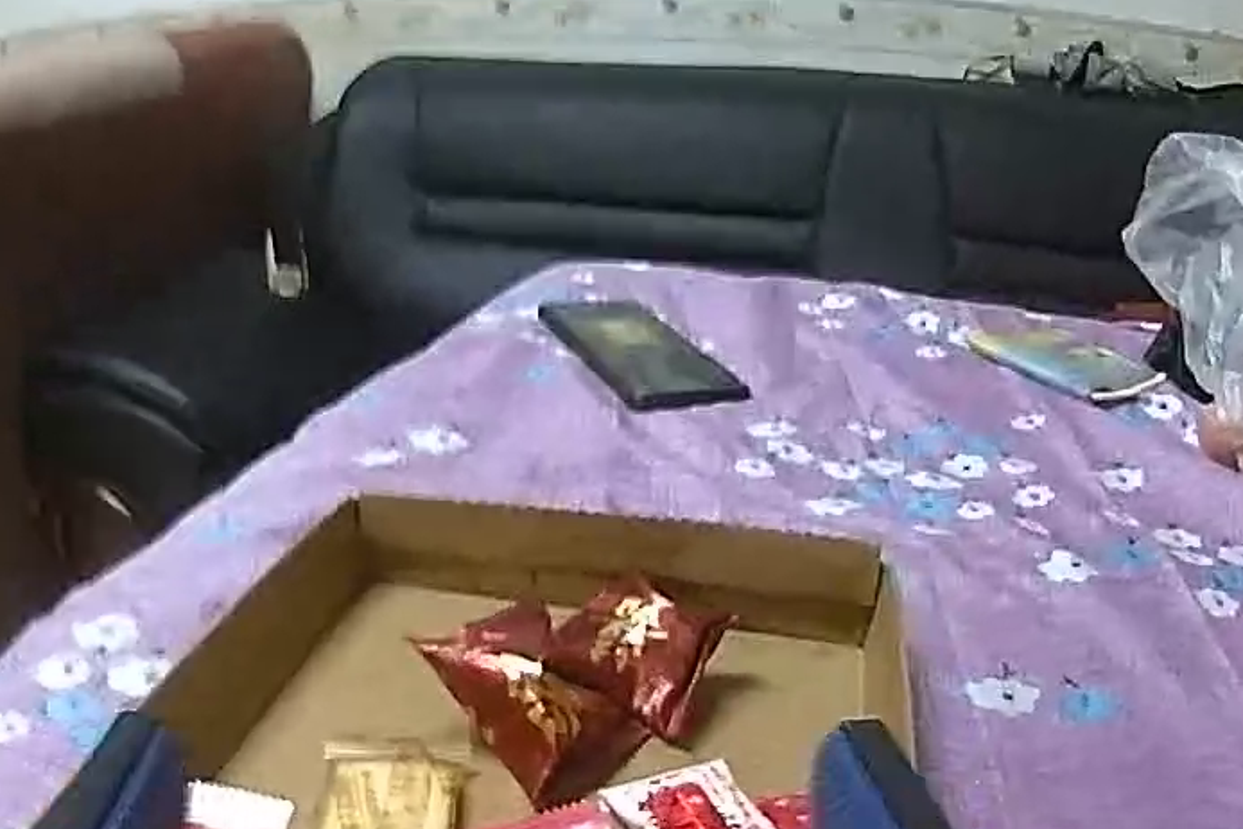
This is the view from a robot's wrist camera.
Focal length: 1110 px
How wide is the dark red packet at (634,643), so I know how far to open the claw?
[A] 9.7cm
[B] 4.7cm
B
